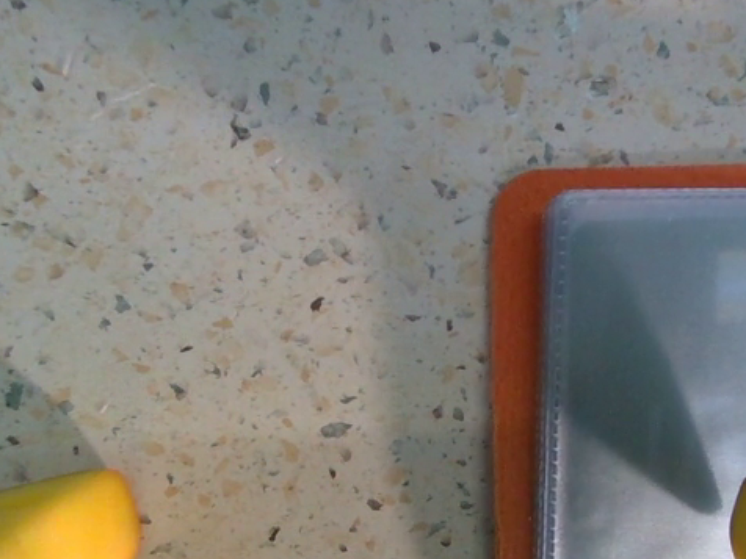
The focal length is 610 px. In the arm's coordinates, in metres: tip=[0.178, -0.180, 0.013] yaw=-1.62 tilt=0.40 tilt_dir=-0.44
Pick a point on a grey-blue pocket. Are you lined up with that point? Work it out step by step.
Grey-blue pocket: pixel (702, 426)
Going straight down, the gripper lands at: (423, 490)
Gap right in the picture: about 0.048 m
Gap up in the picture: about 0.008 m
Picture right, in the arm's axes = (cos(yaw), sin(yaw)) = (cos(-1.62), sin(-1.62)) = (-0.049, -0.999)
Picture up, in the arm's axes = (-sin(yaw), cos(yaw)) = (0.999, -0.049)
Move = gap right * picture right + gap up * picture up = 0.048 * (-0.049, -0.999) + 0.008 * (0.999, -0.049) = (0.006, -0.048) m
Target = tip + move = (0.178, -0.180) + (0.006, -0.048) = (0.184, -0.228) m
Distance to move = sqrt(0.006^2 + (-0.048)^2) = 0.048 m
Lined up (within 0.02 m)? 0.048 >= 0.02, so no
